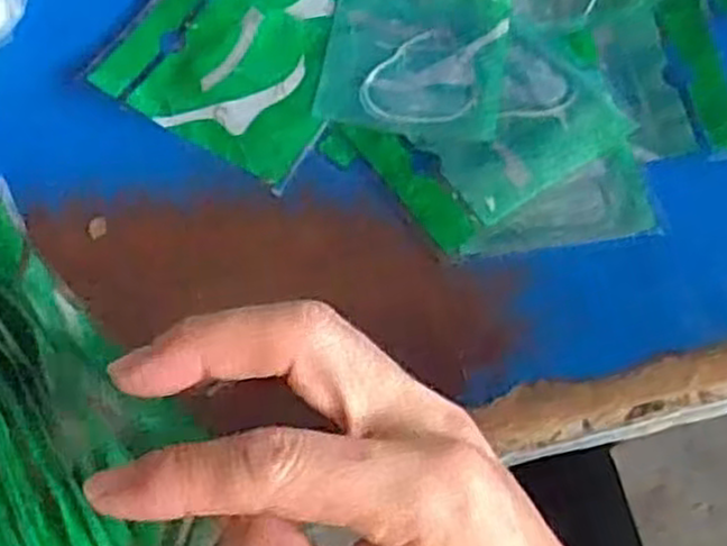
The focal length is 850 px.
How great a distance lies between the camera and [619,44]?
0.492 metres

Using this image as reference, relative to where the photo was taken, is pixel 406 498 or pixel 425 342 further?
pixel 425 342

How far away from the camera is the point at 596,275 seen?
0.424 meters

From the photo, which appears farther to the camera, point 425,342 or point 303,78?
point 303,78

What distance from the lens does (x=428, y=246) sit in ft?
1.431

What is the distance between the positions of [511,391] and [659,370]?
71 mm

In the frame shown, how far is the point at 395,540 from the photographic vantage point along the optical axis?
0.205 meters

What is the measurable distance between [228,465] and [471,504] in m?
0.060

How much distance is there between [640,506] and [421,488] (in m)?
0.983

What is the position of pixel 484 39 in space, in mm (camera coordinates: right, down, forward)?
(70, -135, 490)

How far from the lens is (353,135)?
463 mm

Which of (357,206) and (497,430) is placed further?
(357,206)

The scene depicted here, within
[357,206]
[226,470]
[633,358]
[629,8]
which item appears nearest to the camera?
[226,470]

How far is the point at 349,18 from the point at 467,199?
0.137 metres

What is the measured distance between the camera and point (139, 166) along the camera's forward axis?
0.453 meters

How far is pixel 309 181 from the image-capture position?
17.80 inches

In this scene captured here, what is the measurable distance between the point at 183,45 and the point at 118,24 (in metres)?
0.044

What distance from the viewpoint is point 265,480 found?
0.658 feet

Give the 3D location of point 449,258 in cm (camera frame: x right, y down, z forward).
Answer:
(4.3, -0.7, 43.3)

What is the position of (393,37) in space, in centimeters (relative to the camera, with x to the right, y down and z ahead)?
(1.7, -13.7, 49.0)

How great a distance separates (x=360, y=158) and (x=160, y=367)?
0.848 ft

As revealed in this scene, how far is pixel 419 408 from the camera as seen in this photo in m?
0.226

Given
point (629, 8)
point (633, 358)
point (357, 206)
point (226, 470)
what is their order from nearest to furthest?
point (226, 470)
point (633, 358)
point (357, 206)
point (629, 8)
